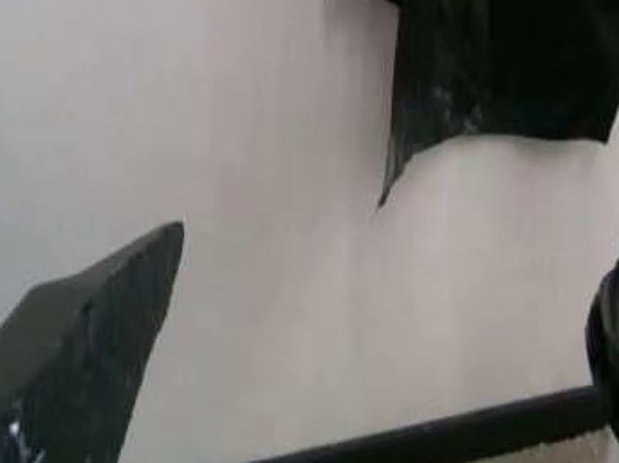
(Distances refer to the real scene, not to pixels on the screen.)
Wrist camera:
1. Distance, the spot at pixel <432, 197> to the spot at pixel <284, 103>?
15.8 centimeters
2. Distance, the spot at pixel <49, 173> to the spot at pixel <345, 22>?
24.4 centimeters
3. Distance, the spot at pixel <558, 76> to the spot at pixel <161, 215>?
35.4 centimeters
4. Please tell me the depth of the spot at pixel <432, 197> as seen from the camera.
53.9 centimeters
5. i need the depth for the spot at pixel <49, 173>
46.2 centimeters
